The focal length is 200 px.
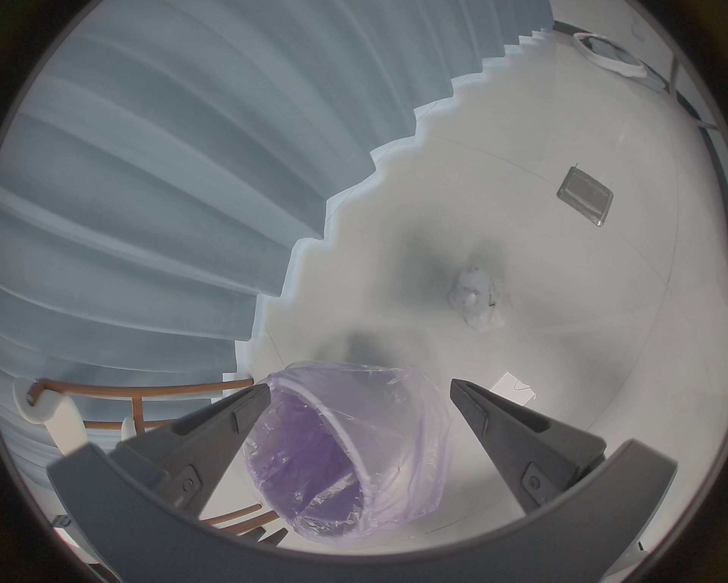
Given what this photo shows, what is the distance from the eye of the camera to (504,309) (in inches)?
12.14

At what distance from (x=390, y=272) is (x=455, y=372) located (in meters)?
0.247

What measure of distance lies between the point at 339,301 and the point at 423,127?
0.576 meters

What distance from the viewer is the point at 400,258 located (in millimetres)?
432

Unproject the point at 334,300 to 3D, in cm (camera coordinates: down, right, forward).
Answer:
(2.5, -7.3, 50.0)

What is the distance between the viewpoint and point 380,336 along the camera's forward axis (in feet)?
1.375

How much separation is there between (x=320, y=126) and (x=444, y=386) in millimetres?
585

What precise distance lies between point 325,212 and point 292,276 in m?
0.224

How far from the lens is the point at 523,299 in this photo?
292mm

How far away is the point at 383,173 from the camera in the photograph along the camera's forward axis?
507 millimetres

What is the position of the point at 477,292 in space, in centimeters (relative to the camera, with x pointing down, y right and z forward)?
(0.1, 17.9, 28.1)

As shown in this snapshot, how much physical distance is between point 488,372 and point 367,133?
626 mm

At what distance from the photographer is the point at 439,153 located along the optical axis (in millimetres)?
433

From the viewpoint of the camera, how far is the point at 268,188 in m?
0.360

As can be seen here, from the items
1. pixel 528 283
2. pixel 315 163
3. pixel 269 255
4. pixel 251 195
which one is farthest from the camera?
pixel 269 255

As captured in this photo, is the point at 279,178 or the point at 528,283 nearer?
the point at 528,283

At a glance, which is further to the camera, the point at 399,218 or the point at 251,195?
the point at 399,218

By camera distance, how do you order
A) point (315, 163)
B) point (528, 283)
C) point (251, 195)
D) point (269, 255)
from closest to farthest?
point (528, 283), point (251, 195), point (315, 163), point (269, 255)

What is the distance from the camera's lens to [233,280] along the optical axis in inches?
16.73

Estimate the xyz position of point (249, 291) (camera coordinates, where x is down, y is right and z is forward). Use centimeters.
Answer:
(0.2, -36.5, 57.8)

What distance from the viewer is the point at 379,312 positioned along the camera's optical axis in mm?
432

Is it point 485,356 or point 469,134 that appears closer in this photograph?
point 485,356

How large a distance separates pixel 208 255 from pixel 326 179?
355mm
